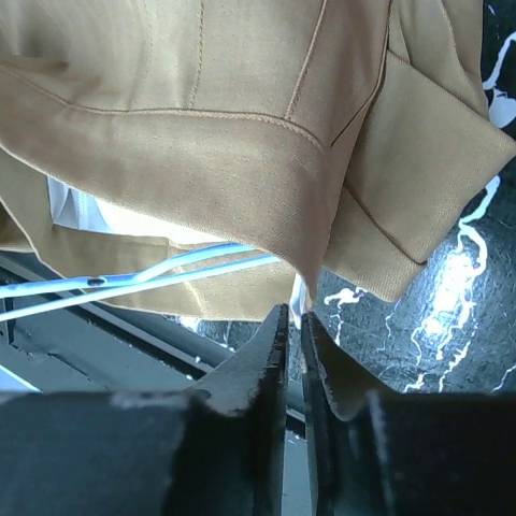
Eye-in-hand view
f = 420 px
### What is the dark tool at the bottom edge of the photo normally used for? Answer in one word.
Gripping

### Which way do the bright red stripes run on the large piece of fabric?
The large piece of fabric has no red stripes; it is plain tan.

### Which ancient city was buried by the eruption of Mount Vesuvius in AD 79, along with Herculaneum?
Pompeii

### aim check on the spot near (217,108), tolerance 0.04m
No

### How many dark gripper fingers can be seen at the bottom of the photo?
Two fingers

